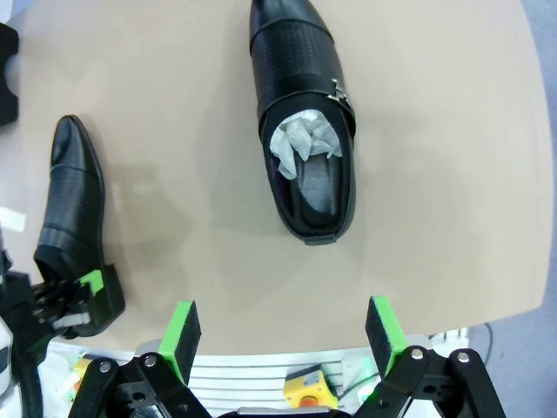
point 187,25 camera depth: 12.4 in.
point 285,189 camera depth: 10.0 in.
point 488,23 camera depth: 10.7 in.
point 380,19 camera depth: 11.4 in.
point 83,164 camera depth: 12.7 in.
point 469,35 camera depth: 11.0 in.
